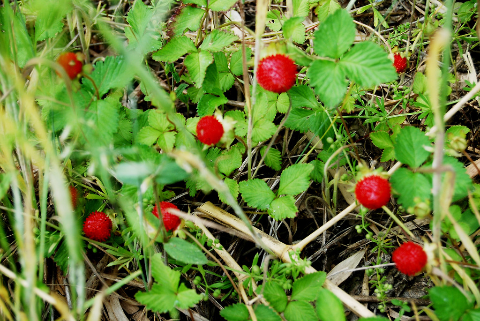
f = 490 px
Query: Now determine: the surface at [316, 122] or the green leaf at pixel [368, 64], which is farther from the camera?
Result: the surface at [316, 122]
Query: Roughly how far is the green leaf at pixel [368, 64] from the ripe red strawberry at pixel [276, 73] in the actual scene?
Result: 3.0cm
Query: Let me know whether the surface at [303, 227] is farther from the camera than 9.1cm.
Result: yes
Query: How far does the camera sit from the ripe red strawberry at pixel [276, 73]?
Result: 15.9cm
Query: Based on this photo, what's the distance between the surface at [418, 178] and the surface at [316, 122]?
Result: 5.1cm
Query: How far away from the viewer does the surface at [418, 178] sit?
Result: 15.4cm
